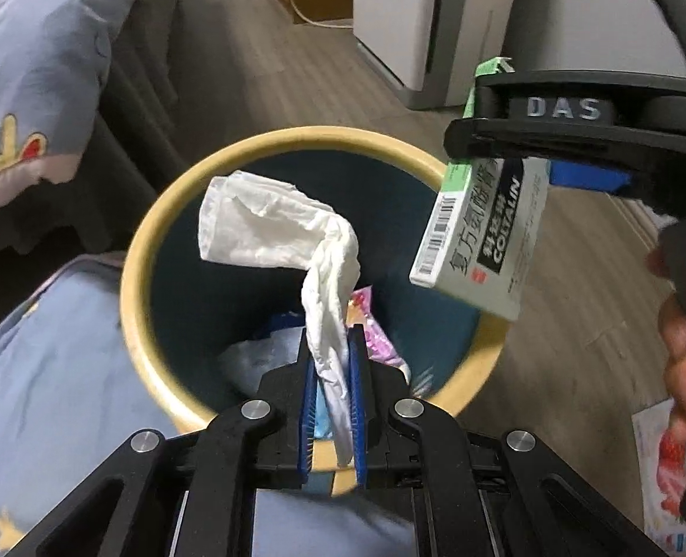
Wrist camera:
**how about the surface at (x=532, y=229), is it farther than 10 centimetres from the camera
(a) Yes
(b) No**
(a)

**Compared with the surface at (x=90, y=65), is the surface at (x=458, y=444) closer to the camera?
(a) Yes
(b) No**
(a)

**Say which is nearer to the lens: the surface at (x=582, y=42) or the surface at (x=201, y=287).
(a) the surface at (x=582, y=42)
(b) the surface at (x=201, y=287)**
(b)

**Estimate the camera's range to the surface at (x=333, y=400).
(a) 18.5 centimetres
(b) 6.1 centimetres
(c) 10.7 centimetres
(d) 3.5 centimetres**
(c)

**If you stretched a string from the surface at (x=333, y=400) straight to the surface at (x=458, y=444), how long would it be?
(a) 4.7 centimetres
(b) 16.8 centimetres
(c) 2.5 centimetres
(d) 8.9 centimetres**
(a)

**how far is the surface at (x=532, y=229) from the surface at (x=201, y=287) in real life
(a) 50.6 centimetres
(b) 98.8 centimetres
(c) 25.9 centimetres**
(c)

**How far into the scene is the surface at (x=212, y=113), counting from the camera?
(a) 17.9 centimetres
(b) 74.9 centimetres
(c) 153.0 centimetres
(d) 36.6 centimetres**
(b)

**Quick check: how far is the surface at (x=212, y=113) from the surface at (x=582, y=42)?
(a) 37.0 centimetres
(b) 55.8 centimetres
(c) 24.5 centimetres
(d) 84.2 centimetres**
(d)

